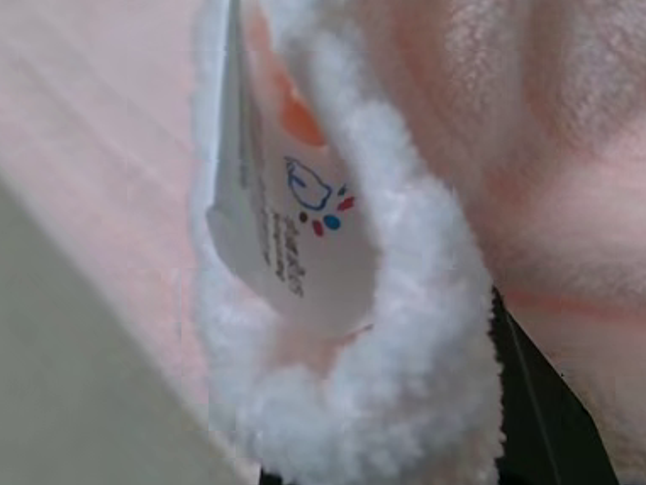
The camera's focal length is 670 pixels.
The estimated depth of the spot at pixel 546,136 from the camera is 0.090 m.
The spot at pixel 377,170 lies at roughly 0.064 m from the camera.
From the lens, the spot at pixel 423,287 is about 0.060 m away.
